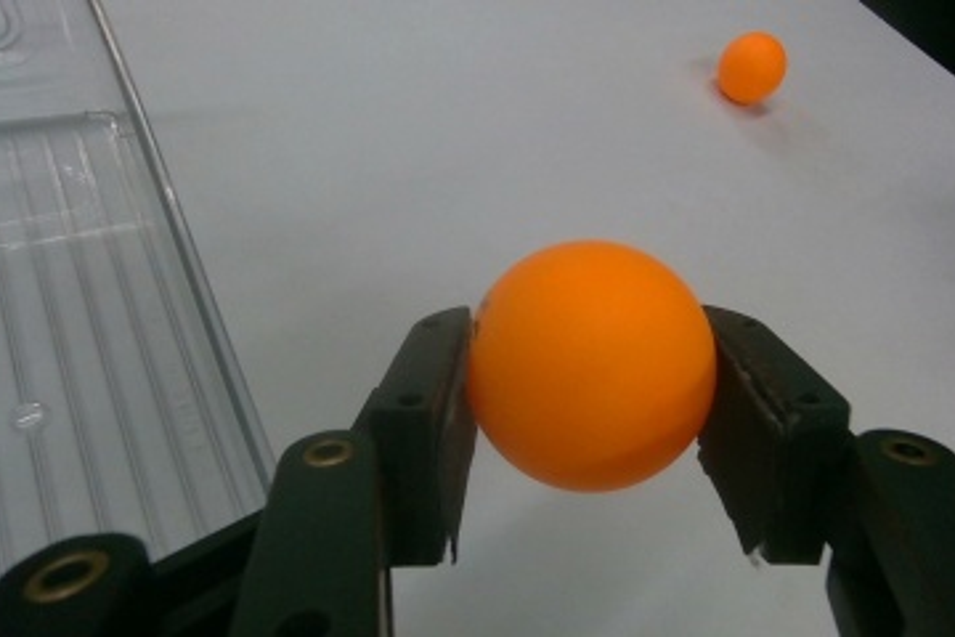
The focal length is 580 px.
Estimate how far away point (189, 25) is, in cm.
26.3
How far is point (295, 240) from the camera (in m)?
0.219
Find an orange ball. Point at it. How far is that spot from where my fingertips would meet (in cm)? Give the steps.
Where the fingertips would meet: at (577, 357), depth ≈ 11.4 cm
Orange ball: at (752, 62), depth ≈ 33.8 cm
Forward = object depth - fingertip depth = 33.8 - 11.4 = 22.4 cm
Right of the fingertips ≈ 12.2 cm
Down from the fingertips ≈ -15.9 cm
Distance = √(forward² + right² + down²) = √(22.4² + 12.2² + (-15.9)²) = 30.1 cm
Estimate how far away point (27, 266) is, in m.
0.185
